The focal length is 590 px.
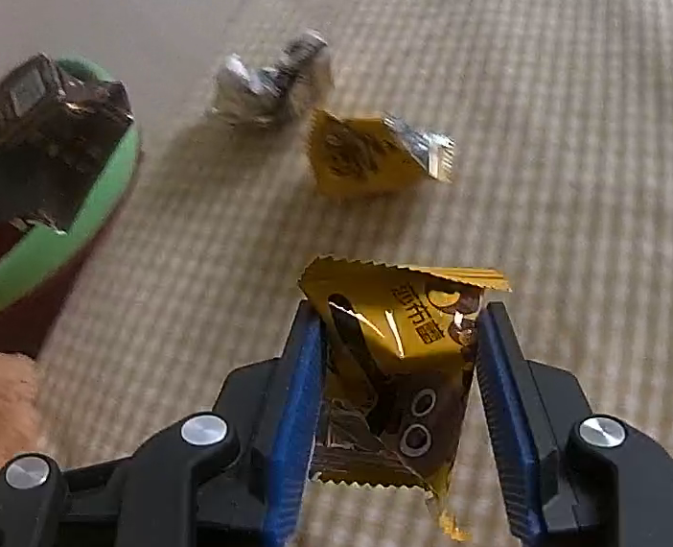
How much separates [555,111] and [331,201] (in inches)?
5.07

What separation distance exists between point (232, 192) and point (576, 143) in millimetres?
190

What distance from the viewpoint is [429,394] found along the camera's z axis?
0.12 meters

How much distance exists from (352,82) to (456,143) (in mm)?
86

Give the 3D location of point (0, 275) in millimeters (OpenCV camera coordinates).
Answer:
(-195, 9, 303)

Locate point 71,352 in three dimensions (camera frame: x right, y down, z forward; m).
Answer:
(-0.150, 0.049, 0.309)

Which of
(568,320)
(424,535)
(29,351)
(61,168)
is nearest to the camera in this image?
(61,168)

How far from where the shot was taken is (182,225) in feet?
1.08

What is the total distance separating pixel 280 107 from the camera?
0.32m

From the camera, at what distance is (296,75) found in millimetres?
314

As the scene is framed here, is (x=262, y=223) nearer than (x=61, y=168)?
No

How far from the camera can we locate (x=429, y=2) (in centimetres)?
36.5

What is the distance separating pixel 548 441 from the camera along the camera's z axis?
0.08 m

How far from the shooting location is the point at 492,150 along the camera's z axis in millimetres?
290

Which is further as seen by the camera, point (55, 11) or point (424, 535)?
point (55, 11)

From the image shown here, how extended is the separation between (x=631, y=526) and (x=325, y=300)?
0.07 metres

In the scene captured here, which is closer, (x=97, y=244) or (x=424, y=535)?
(x=424, y=535)

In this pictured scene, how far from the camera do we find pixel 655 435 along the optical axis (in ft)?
0.66

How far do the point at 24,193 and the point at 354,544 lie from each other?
17.5 cm

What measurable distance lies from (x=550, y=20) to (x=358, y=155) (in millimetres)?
158

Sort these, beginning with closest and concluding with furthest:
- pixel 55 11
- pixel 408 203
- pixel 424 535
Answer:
pixel 424 535
pixel 408 203
pixel 55 11

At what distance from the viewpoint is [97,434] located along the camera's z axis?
0.28m

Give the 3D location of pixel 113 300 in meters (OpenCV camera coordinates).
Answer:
(-0.125, 0.018, 0.316)
